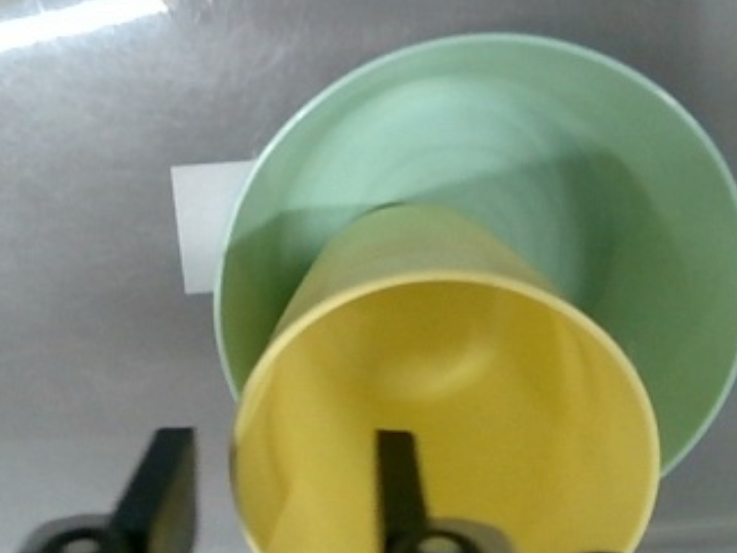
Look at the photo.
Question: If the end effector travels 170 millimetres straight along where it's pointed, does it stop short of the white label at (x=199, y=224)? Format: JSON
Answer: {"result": false}

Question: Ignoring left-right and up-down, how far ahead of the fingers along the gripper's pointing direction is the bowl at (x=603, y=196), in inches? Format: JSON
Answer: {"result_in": 3}

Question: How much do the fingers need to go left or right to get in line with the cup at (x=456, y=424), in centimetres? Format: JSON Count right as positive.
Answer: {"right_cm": 4}

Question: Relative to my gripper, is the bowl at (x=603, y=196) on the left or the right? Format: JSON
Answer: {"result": "right"}

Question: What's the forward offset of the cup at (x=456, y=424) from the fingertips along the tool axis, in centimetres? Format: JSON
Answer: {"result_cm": 6}

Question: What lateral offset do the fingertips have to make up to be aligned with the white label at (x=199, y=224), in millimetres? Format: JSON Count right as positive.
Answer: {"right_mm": -26}

